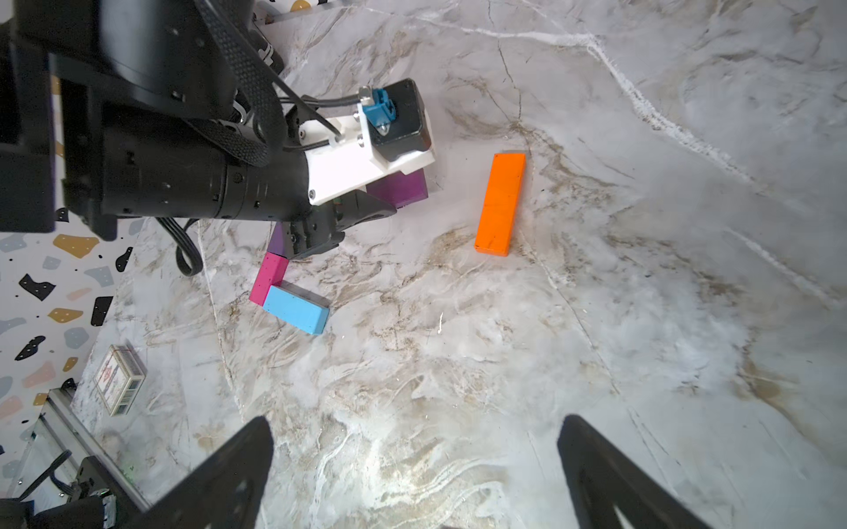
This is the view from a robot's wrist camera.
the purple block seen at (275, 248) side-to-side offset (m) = left by 0.179
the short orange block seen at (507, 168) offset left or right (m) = right by 0.080
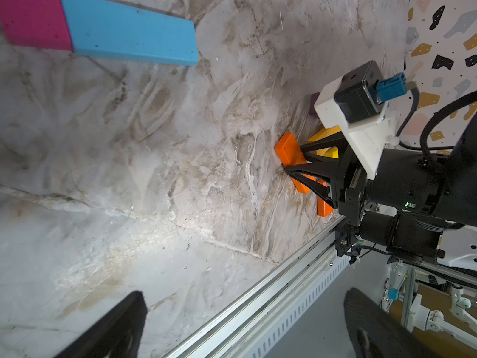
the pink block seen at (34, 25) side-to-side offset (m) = left by 0.117
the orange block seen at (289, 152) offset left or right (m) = right by 0.059
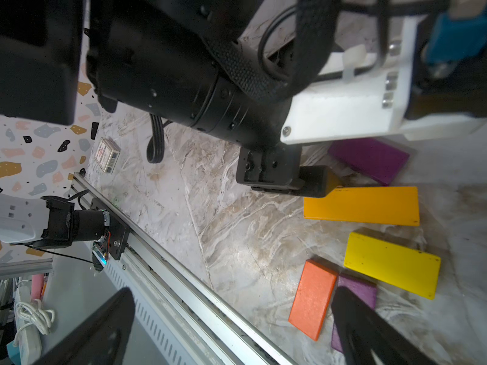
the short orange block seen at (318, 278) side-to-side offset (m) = right by 0.080
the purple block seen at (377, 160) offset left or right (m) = right by 0.127
